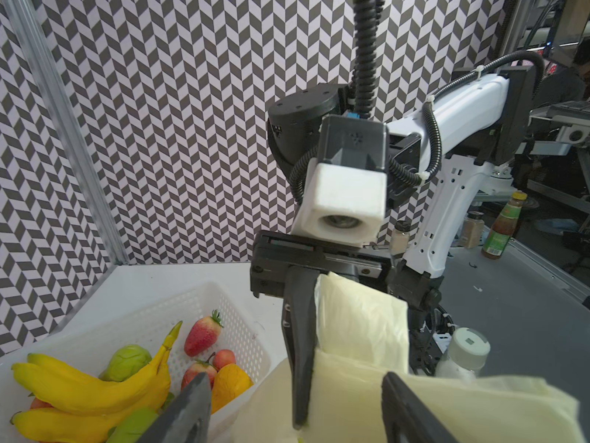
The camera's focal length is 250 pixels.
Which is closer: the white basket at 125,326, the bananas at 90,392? the bananas
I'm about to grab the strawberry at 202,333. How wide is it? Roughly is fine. ~5cm
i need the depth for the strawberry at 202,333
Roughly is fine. ~46cm
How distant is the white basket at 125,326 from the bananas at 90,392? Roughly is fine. ~11cm
